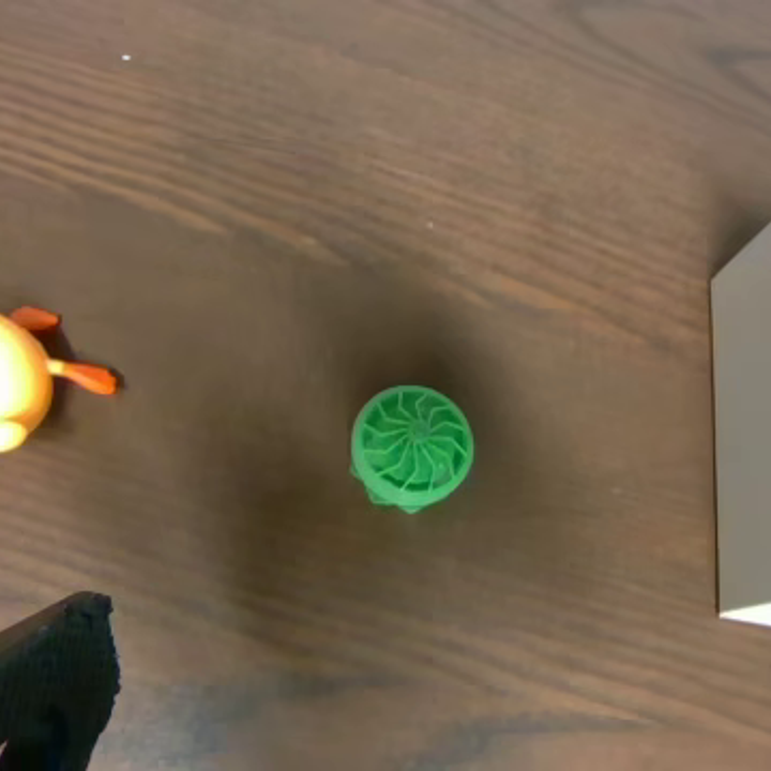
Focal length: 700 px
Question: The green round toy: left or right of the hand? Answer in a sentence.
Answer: With respect to the fingers, the green round toy is located on the left.

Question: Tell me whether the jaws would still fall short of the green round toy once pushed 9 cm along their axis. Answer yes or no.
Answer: yes

